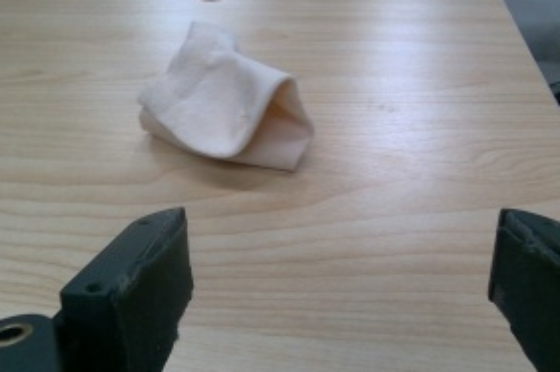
Any idea how wide the fabric is? Give it in inches. -> 1.9 in.
Need depth of the fabric from the camera. Give it in inches. -> 8.1 in.
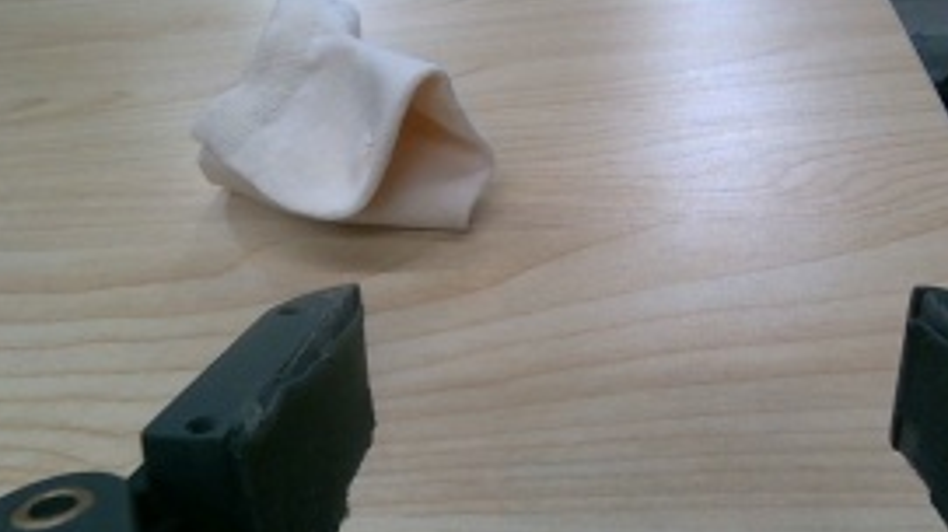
Any idea how wide the cloth is? Give it in inches. -> 2.0 in.
Need depth of the cloth from the camera. Give it in inches. -> 8.3 in.
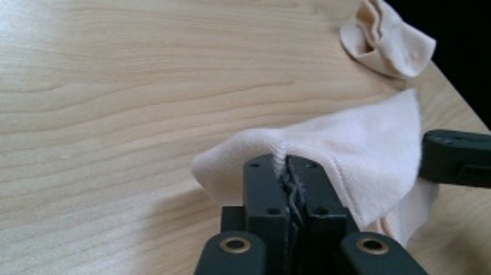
Need depth of the cloth at <383, 42> from the camera. Give it in inches. -> 13.0 in.
